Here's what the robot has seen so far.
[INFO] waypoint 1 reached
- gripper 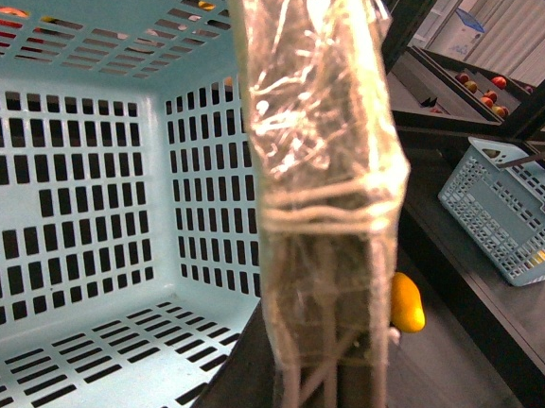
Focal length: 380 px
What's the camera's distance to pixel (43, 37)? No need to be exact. 228mm
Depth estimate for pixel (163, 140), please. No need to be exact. 343mm
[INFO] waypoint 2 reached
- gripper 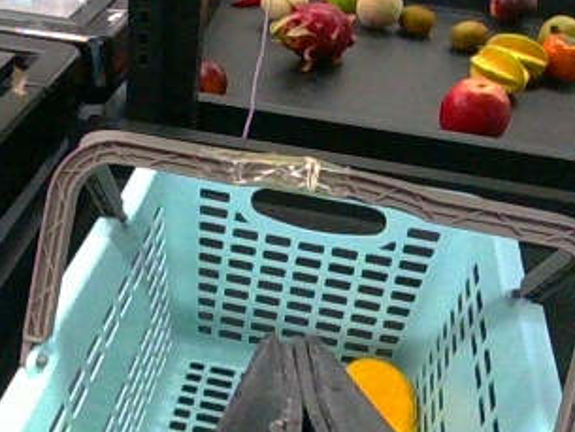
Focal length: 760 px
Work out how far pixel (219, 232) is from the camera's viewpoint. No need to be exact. 631mm
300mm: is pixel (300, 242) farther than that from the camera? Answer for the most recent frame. yep
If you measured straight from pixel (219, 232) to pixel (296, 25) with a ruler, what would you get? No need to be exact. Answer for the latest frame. 684mm
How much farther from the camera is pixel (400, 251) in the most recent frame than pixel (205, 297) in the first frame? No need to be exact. 284mm
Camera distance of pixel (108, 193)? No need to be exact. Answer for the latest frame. 456mm
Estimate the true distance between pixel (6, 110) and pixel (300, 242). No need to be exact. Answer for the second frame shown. 322mm
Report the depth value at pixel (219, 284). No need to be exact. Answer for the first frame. 330mm
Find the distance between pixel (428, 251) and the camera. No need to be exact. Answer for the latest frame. 614mm
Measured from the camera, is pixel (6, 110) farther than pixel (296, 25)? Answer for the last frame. nope
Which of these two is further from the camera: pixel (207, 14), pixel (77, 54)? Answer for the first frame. pixel (77, 54)
